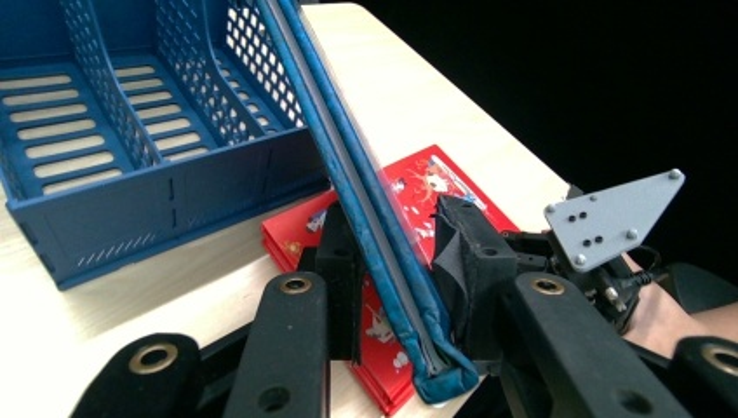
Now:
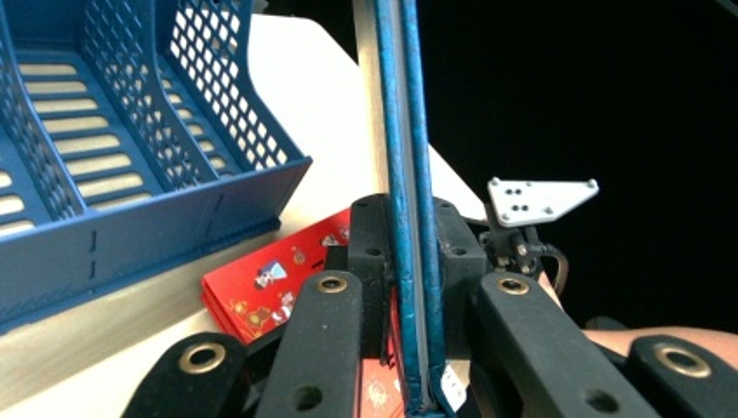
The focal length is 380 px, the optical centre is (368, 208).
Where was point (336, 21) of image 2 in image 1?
[385, 7]
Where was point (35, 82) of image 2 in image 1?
[125, 82]
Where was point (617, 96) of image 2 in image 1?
[702, 32]
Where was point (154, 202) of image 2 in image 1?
[214, 154]
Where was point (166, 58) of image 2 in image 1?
[224, 51]
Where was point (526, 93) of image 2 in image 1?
[590, 47]
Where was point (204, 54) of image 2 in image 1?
[253, 40]
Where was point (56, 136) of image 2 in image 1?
[142, 122]
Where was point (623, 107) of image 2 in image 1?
[712, 43]
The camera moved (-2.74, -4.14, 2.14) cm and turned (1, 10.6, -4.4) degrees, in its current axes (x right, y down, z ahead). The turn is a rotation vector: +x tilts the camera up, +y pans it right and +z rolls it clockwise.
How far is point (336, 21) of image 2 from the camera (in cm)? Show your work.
Same point in image 1: (385, 7)
Lens distortion: small
Corrected for the turn = (385, 7) rotated by (-1, -10.6, 4.4) degrees = (330, 14)
Shift in y = 14 - 21 = -7 px, too small to triangulate
Estimated depth ~ 154.3 cm
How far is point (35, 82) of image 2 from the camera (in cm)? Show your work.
Same point in image 1: (125, 82)
Lens distortion: small
Corrected for the turn = (125, 82) rotated by (-1, -10.6, 4.4) degrees = (26, 47)
Shift in y = 47 - 82 = -35 px
Pixels from centre = 47 - 208 = -161 px
Depth = (focal length * move down - pixels from centre * move ahead) / shift = (380 * (-4.14) - (-161) * 2.14) / (-35) = (-1573.2 - (-344.54)) / (-35) = -1228.66 / (-35) = 35.1 cm
